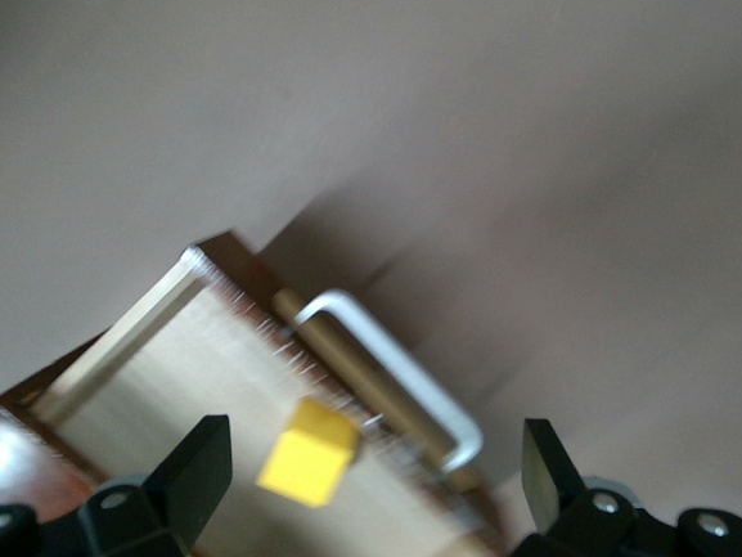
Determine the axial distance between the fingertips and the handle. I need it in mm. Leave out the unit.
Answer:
184
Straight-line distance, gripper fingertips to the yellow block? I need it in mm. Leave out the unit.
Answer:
223
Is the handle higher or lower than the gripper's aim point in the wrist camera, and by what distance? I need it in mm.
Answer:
2 up
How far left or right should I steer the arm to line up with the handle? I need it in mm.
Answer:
42 left
